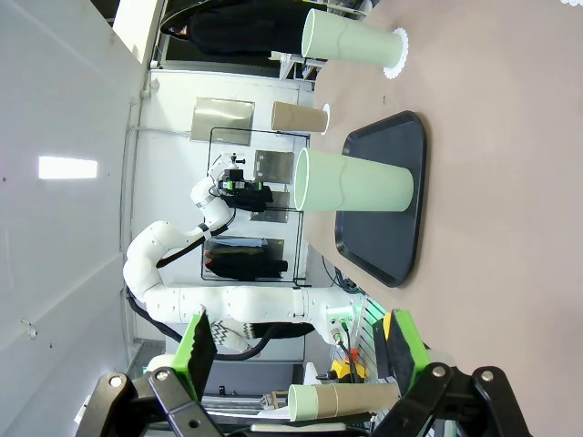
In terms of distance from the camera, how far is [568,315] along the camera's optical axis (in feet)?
0.61

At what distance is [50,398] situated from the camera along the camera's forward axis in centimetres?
190.4

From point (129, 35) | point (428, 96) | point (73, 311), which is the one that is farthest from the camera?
point (129, 35)

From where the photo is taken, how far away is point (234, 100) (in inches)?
166.13

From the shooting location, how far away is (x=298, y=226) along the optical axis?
14.118 feet

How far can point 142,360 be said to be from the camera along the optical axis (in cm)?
398.1

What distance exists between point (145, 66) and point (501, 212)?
4698mm

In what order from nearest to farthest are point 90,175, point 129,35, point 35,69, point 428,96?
point 428,96, point 35,69, point 90,175, point 129,35

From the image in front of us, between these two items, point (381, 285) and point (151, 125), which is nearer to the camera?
point (381, 285)

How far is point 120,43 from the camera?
2923 millimetres

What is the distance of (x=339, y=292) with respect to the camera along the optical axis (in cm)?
99.4

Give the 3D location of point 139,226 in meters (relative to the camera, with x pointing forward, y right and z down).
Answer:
(4.076, -2.088, 0.001)

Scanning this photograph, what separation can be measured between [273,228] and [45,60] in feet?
10.63

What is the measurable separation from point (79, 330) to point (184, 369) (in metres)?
3.40

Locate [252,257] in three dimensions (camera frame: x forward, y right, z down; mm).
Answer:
(4096, -548, 387)

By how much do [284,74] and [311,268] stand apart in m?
2.31

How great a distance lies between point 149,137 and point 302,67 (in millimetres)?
2238

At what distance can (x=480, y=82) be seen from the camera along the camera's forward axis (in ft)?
0.99

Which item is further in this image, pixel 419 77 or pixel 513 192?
pixel 419 77

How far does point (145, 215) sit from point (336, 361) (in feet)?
12.66

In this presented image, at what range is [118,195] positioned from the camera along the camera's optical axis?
3636 millimetres

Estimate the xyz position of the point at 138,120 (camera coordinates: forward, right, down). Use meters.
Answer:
(3.940, -2.114, -1.415)

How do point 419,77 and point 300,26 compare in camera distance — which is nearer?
point 419,77
